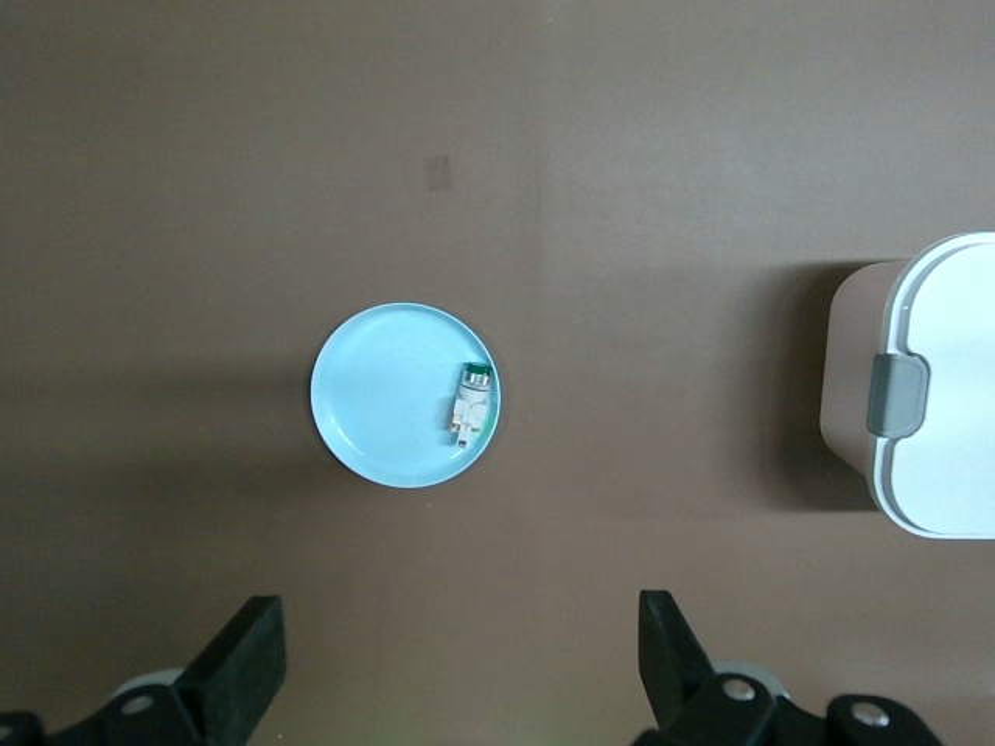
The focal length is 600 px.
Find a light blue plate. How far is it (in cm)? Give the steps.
Location: (384, 379)
Endpoints: (311, 395), (499, 395)
Apparent size = 499 - 311 = 188 px
True size ~ 18.5 cm
Depth = focal length * true size / apparent size = 600 * 18.5 / 188 = 59.0 cm
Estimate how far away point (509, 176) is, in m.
0.564
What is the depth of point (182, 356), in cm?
59.4
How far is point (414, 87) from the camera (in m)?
0.548
